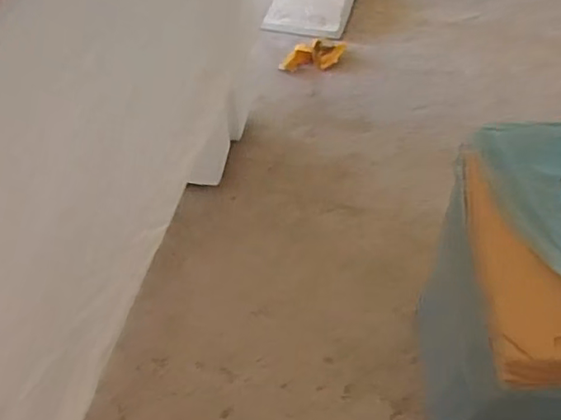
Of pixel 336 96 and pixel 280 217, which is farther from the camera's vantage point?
pixel 336 96

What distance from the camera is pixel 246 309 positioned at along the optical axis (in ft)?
3.758

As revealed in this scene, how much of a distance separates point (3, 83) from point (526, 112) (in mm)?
1200

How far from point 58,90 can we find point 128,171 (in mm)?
200

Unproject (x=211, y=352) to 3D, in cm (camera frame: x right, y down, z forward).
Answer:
(-12.3, 25.5, 108.1)

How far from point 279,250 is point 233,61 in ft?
1.263

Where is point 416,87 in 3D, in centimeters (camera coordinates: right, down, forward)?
(34.7, -31.4, 152.4)

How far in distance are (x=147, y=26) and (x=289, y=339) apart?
0.606 metres

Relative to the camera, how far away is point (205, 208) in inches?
49.98

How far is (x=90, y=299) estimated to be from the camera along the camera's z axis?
736 millimetres

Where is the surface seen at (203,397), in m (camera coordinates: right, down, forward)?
(-0.130, 0.316, 1.015)

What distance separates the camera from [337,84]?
151.1 centimetres

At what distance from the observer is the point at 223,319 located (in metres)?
1.130

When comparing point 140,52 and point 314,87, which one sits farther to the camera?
point 314,87

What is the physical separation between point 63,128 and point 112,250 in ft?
0.682

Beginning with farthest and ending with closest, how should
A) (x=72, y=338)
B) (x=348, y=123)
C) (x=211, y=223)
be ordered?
(x=348, y=123)
(x=211, y=223)
(x=72, y=338)

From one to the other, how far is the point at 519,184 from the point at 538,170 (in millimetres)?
28

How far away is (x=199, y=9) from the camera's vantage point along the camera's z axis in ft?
2.952

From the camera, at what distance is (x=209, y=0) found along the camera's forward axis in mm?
940

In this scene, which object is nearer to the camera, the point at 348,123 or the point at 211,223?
the point at 211,223

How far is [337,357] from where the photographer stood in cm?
106.4

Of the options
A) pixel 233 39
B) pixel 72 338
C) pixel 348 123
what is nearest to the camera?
pixel 72 338

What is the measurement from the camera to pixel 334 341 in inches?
42.82
